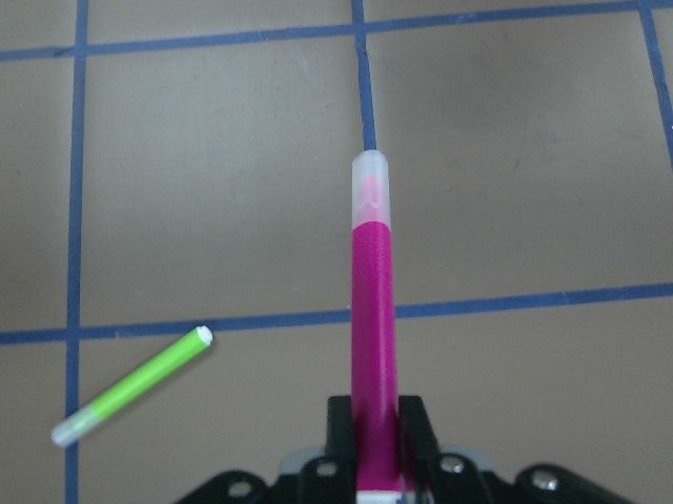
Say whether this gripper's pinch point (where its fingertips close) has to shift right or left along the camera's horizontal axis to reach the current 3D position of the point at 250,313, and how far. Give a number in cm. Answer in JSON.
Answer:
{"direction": "left", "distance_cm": 7.9}

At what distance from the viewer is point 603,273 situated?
1.214ft

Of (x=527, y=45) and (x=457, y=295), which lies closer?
(x=457, y=295)

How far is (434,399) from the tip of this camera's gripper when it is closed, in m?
0.213

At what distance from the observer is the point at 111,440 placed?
1.188 feet

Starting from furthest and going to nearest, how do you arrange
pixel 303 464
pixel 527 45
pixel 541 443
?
pixel 527 45
pixel 541 443
pixel 303 464

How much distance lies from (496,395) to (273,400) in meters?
0.164

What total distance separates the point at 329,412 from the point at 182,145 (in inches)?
12.34

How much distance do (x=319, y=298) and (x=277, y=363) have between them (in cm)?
5.8

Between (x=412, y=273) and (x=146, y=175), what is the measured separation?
227mm

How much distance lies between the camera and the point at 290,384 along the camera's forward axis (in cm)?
36.4

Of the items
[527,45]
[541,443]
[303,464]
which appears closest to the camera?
[303,464]

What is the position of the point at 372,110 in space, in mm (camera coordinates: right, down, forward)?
(28, -116, 400)

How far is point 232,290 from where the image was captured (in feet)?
1.240

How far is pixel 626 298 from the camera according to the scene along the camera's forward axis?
366 mm

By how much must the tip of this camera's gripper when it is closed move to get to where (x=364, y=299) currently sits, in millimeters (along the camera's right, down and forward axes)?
(-3, -41, 11)

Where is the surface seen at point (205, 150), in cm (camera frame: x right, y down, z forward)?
(-10.8, -8.3, 39.9)

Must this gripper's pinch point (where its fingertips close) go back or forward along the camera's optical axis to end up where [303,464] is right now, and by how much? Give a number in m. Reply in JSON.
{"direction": "back", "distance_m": 0.036}

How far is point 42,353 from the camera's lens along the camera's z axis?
374 mm

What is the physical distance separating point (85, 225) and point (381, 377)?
326mm

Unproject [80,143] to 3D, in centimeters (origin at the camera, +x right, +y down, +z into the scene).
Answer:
(-21.3, -9.0, 40.3)

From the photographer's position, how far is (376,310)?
0.167 m

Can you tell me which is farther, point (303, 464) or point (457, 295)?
point (457, 295)

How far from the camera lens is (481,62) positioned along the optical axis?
1.326ft

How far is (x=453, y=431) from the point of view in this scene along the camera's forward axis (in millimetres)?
355

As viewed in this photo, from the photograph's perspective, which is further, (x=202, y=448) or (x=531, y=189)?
(x=531, y=189)

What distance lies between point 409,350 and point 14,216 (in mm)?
333
